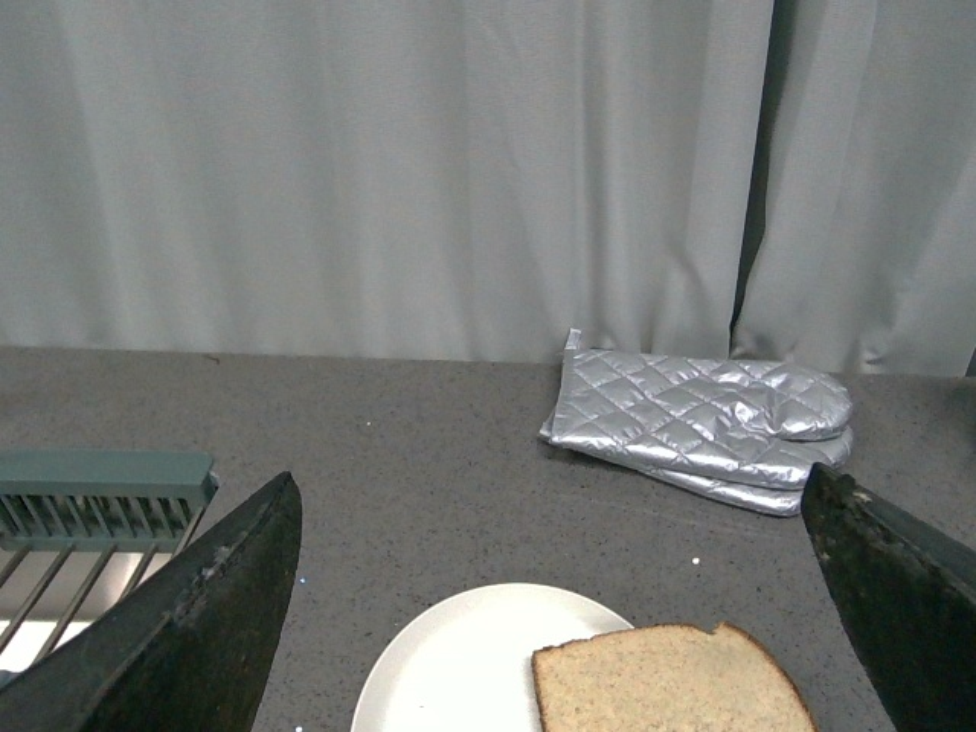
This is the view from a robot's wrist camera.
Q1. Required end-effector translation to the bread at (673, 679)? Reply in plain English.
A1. My fingers reach the bread at (673, 679) once I move 90 mm to the right, 239 mm down and 121 mm forward.

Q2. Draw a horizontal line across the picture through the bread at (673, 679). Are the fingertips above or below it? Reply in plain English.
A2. The fingertips appear above the bread at (673, 679) in the picture.

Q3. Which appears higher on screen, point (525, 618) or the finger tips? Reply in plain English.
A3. The finger tips are higher in the picture.

